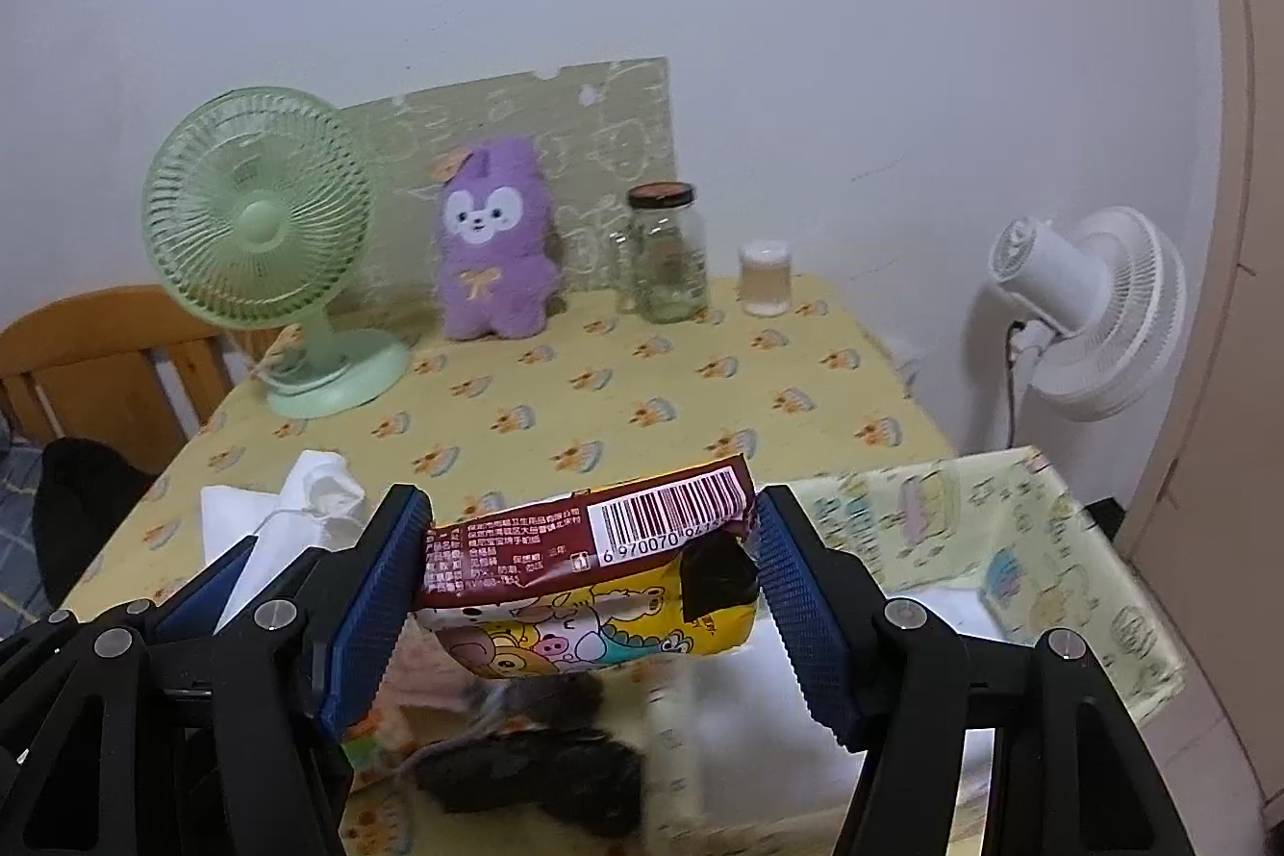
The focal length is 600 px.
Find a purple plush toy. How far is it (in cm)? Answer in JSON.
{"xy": [495, 214], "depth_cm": 62.4}
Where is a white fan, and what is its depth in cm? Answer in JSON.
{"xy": [1099, 288], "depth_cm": 52.3}
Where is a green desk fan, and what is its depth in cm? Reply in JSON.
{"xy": [260, 192], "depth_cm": 42.2}
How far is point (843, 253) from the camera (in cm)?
72.1
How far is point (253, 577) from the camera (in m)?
0.127
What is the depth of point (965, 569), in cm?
25.5
